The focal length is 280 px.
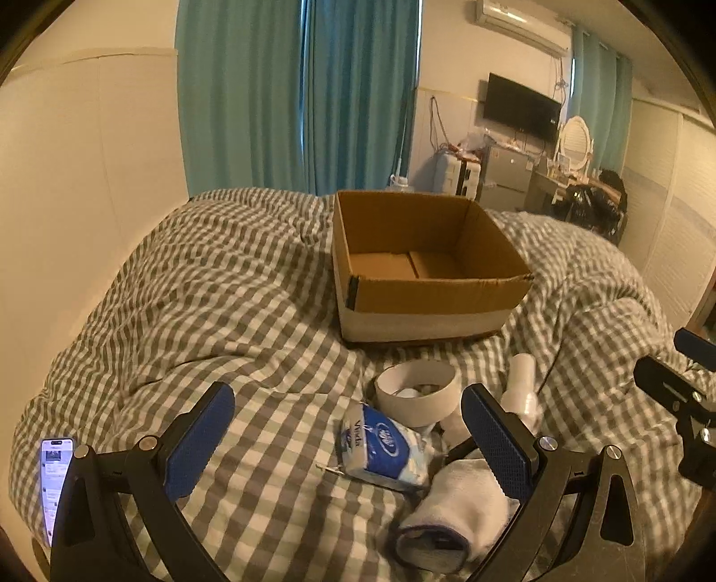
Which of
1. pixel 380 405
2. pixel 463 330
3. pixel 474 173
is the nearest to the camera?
pixel 380 405

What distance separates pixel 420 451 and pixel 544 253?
42.0cm

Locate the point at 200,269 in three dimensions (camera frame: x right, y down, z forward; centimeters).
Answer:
(-16.3, -3.8, 26.6)

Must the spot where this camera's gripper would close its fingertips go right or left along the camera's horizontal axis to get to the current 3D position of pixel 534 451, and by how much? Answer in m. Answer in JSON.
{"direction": "right", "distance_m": 0.055}

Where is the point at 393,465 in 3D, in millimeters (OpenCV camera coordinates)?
(33, 122, 181)

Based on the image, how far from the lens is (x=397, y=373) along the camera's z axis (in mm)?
281

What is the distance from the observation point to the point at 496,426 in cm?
7.8

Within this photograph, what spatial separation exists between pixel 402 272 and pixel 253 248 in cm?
21.9

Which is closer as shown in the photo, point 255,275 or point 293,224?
point 255,275

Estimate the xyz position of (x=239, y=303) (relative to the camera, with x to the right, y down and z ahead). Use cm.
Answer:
(-10.3, -0.1, 24.2)

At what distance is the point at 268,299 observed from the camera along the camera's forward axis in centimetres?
26.1

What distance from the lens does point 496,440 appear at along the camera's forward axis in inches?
2.99

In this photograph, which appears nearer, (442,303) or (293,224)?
(442,303)

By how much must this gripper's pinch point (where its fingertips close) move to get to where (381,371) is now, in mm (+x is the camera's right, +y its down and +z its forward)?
(34, 37, 157)

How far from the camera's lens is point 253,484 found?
0.447ft

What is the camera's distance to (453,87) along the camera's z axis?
5.074 ft

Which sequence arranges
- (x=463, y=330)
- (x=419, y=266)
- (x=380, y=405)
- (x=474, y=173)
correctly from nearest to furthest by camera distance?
1. (x=380, y=405)
2. (x=463, y=330)
3. (x=419, y=266)
4. (x=474, y=173)

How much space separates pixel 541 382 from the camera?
25.7 centimetres

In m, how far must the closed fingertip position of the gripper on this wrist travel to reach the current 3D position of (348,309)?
0.151

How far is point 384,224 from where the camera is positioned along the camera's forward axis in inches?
16.38

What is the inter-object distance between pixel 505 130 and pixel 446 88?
1.962ft

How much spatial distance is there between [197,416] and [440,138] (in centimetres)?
239.9

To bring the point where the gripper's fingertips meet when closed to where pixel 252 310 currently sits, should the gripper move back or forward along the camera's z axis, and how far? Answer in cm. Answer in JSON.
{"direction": "forward", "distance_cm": 11.2}

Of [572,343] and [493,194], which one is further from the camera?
[493,194]

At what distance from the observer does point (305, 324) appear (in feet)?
0.874

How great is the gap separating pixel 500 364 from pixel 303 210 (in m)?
0.433

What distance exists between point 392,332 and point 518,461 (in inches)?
9.55
